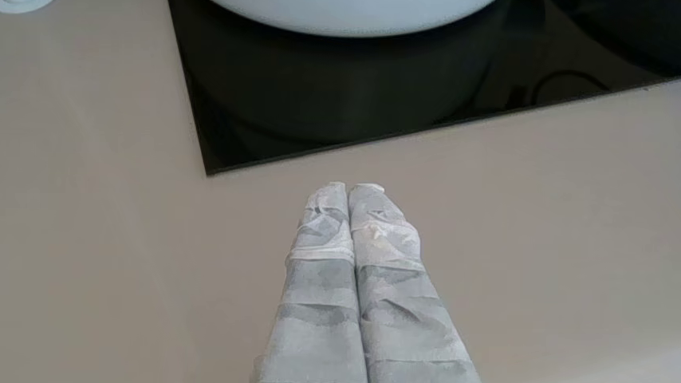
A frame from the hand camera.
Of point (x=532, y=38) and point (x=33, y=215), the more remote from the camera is point (x=532, y=38).
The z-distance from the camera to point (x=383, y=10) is 39.4 cm.
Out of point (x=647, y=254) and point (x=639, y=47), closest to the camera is point (x=647, y=254).
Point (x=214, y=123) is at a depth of 34.4 cm.
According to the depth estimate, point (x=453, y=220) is 31.9 cm from the camera.
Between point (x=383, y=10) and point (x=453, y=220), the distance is 17.2 cm.
